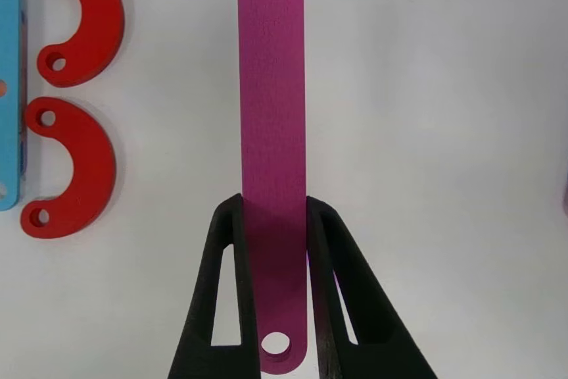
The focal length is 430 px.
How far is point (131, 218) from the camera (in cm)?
22.3
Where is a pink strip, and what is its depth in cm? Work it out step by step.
Position in the image: (262, 85)
Edge pixels: (243, 184), (305, 183)
Apparent size = sqrt((305 - 243)^2 + (184 - 183)^2) = 62 px
Real size ≈ 1.7 cm
Distance from the camera = focal length * real size / apparent size = 430 * 1.7 / 62 = 11.8 cm
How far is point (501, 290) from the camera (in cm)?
23.5
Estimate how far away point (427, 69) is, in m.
0.231
